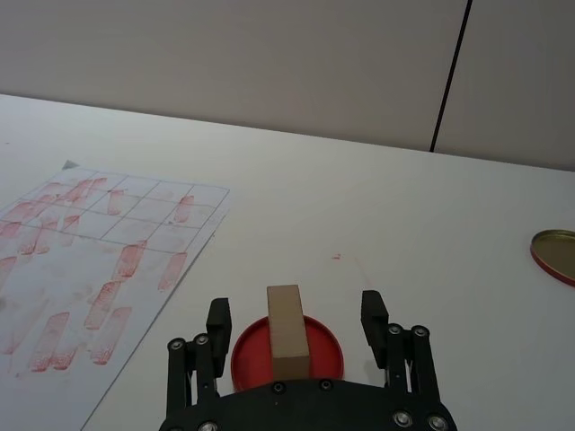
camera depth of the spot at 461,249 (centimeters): 29.0
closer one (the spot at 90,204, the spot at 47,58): spot at 90,204
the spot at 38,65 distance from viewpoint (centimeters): 52.3
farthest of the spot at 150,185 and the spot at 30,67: spot at 30,67
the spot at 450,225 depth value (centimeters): 31.4
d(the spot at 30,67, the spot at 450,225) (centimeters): 62.4
